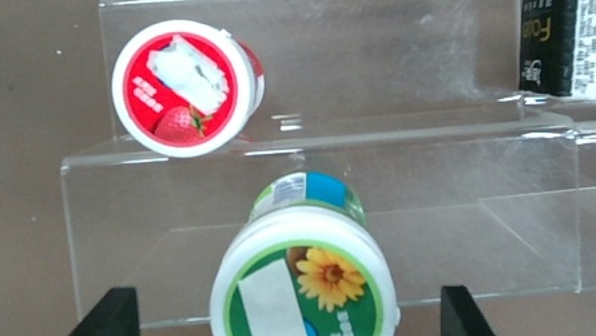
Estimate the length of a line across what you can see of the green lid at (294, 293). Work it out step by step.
Physical span ≈ 5.4 cm
Edge pixels: (212, 332), (382, 253)
Span in pixels = sqrt((382 - 212)^2 + (332 - 253)^2) = 187 px
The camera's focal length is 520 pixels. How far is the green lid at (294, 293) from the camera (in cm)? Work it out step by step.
Depth = focal length * physical span / span in pixels = 520 * 5.4 / 187 = 15.0 cm
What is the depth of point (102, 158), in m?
0.22
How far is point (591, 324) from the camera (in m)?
0.39
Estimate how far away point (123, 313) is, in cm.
12.9
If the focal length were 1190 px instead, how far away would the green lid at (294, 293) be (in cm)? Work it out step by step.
Depth = focal length * physical span / span in pixels = 1190 * 5.4 / 187 = 34.4 cm
